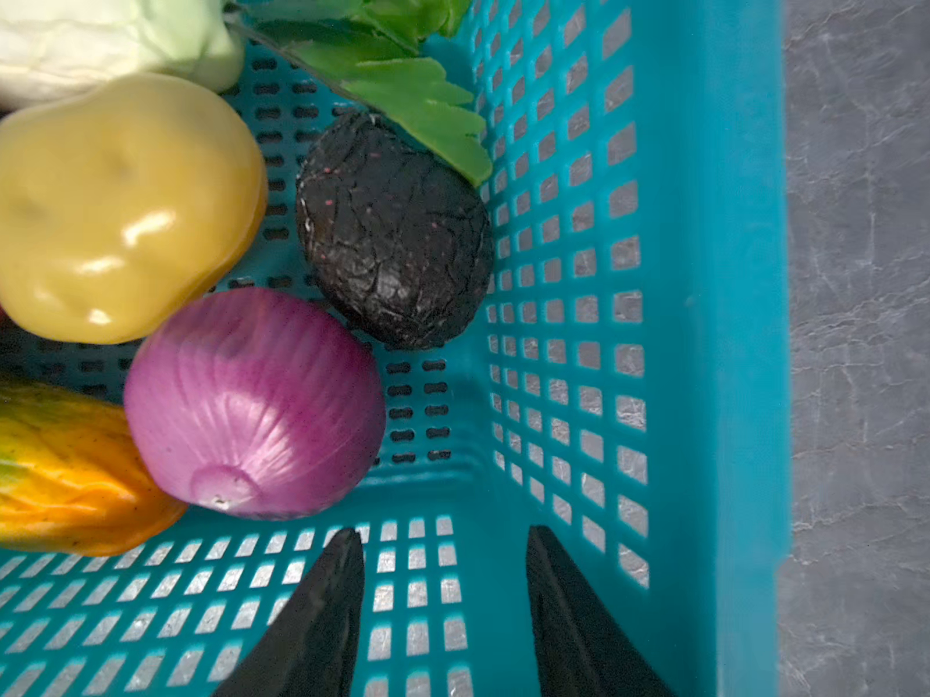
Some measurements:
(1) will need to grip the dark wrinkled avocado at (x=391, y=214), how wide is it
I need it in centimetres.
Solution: 6.4 cm.
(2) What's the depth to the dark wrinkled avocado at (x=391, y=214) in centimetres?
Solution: 10.9 cm.
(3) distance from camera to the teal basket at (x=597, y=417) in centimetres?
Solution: 9.9 cm.
